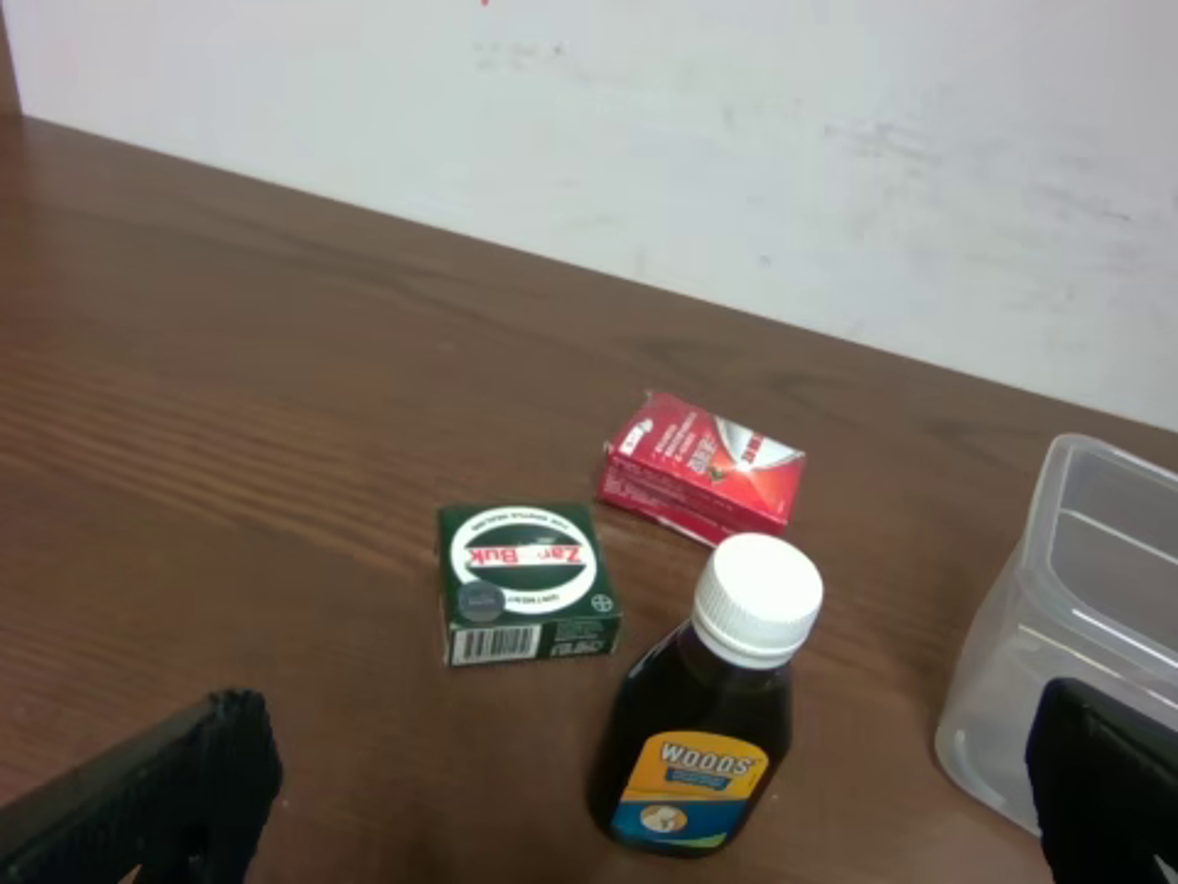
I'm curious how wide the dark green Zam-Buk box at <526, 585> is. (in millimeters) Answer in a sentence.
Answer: Measured across, the dark green Zam-Buk box at <526, 585> comes to 61 mm.
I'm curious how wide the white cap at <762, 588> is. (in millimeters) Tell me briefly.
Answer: Measured across, the white cap at <762, 588> comes to 28 mm.
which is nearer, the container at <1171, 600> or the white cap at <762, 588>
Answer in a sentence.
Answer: In the depth comparison of the container at <1171, 600> and the white cap at <762, 588>, the closer one is the white cap.
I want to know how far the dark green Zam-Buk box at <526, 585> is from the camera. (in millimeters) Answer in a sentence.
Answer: The z-distance from the camera to the dark green Zam-Buk box at <526, 585> is 295 mm.
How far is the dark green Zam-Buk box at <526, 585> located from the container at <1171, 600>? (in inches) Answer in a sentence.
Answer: The distance separating the dark green Zam-Buk box at <526, 585> and the container at <1171, 600> is roughly 9.9 in.
